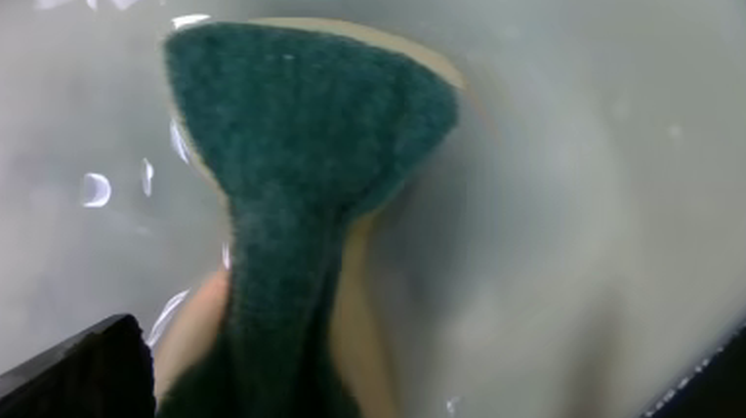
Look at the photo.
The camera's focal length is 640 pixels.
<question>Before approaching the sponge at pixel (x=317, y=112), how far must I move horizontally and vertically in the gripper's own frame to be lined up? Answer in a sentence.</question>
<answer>In the end effector's frame, pointing the fingers straight at the sponge at pixel (x=317, y=112) calls for a shift of 22 mm left and 31 mm up.</answer>
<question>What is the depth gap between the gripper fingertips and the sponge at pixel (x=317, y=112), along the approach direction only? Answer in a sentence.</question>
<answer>The sponge at pixel (x=317, y=112) is 17 mm ahead.</answer>
